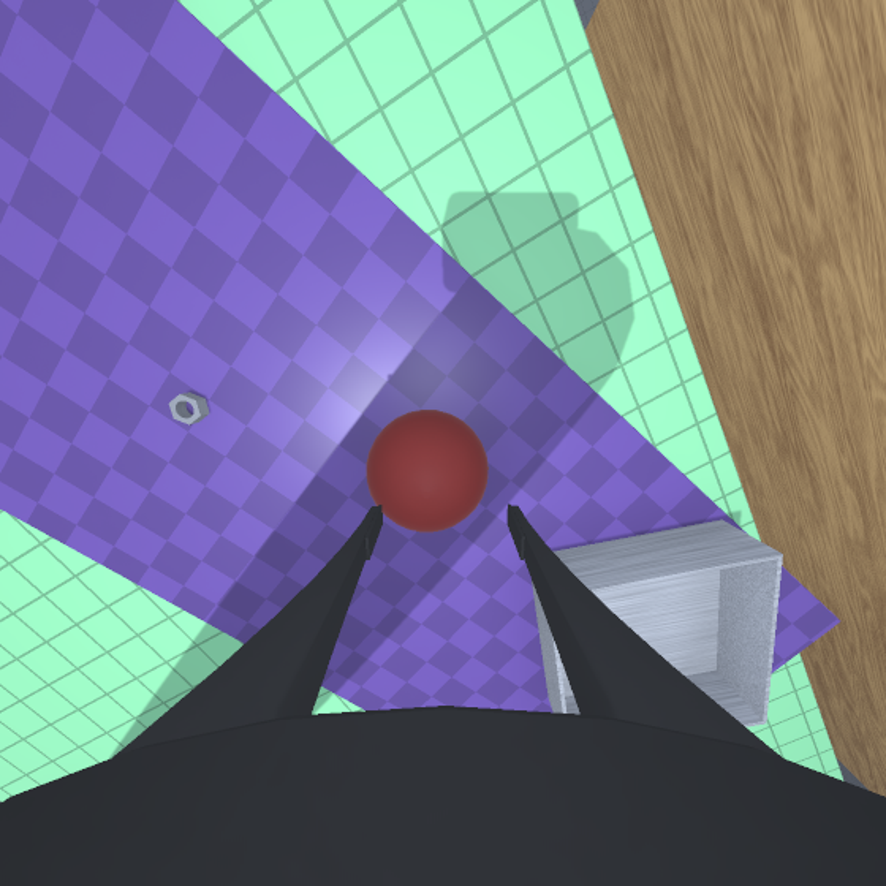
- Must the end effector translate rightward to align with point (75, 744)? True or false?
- False.
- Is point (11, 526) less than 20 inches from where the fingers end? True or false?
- True.
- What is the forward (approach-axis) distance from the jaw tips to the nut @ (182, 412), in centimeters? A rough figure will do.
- 8 centimeters.
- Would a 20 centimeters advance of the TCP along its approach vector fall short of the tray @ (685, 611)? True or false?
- False.
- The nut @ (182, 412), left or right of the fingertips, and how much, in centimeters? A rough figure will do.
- 16 centimeters left.
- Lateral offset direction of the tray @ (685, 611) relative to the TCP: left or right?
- Right.
